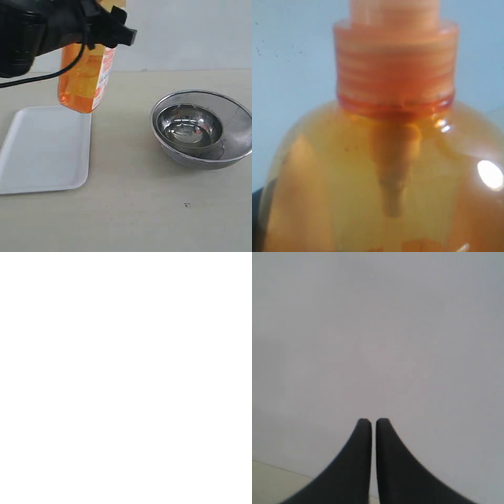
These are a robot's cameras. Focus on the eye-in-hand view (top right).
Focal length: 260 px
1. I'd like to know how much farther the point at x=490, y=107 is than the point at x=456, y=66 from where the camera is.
0.087 meters, approximately.
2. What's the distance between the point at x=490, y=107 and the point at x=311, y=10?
They're about 0.399 meters apart.
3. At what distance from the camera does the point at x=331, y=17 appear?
0.349 meters.
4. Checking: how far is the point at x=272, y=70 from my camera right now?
0.363 meters, roughly.
